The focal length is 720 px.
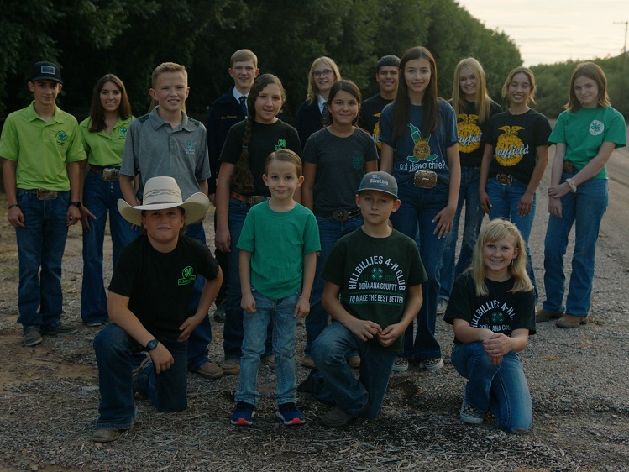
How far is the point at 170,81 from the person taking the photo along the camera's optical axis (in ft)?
16.1

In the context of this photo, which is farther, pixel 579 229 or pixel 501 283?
pixel 579 229

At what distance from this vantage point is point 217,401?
173 inches

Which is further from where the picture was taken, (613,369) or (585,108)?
(585,108)

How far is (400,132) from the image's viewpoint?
4.92m

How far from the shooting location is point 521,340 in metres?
4.12

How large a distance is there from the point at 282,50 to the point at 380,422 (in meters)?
22.0

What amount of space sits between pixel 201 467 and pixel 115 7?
520 inches

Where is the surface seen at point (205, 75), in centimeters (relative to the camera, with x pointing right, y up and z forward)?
(-382, 563, 2529)

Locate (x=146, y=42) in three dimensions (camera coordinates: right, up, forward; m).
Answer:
(-4.36, 5.02, 18.80)

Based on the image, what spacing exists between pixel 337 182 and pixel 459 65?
6.50 ft

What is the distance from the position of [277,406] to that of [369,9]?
94.1 ft

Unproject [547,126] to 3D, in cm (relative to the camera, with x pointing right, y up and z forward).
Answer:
(191, 90, 584)

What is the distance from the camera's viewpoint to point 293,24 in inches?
949

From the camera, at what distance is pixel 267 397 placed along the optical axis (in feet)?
14.6

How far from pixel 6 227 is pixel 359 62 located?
2242 centimetres

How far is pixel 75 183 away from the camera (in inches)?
225

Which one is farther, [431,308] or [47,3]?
[47,3]

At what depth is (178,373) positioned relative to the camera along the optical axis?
13.8ft

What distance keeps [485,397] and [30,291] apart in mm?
3489

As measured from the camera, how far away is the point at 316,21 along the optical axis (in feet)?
82.4

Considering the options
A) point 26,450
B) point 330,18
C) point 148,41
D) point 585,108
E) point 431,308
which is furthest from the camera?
point 330,18

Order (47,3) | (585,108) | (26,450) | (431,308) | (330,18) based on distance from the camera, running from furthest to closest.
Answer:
(330,18) → (47,3) → (585,108) → (431,308) → (26,450)
